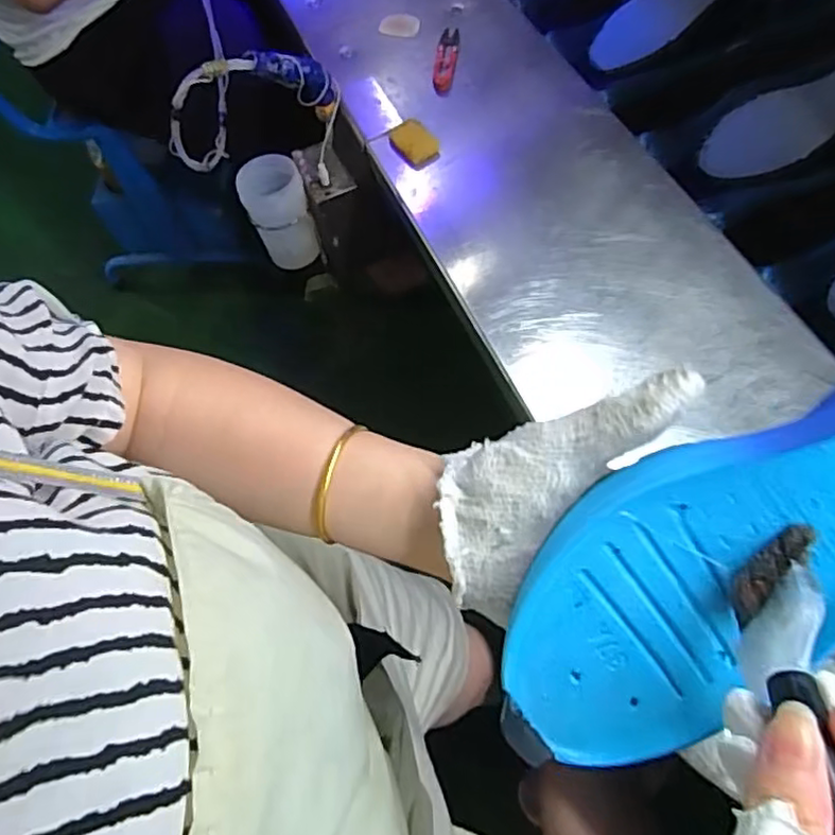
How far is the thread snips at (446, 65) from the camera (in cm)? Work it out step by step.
Opposite edges: (452, 27), (440, 95)
Actual size ~ 7.7 cm
Apparent size = sqrt((452 - 440)**2 + (95 - 27)**2) = 69 px
Focal length ~ 670 px
Depth = focal length * actual size / apparent size = 670 * 7.7 / 69 = 74.8 cm
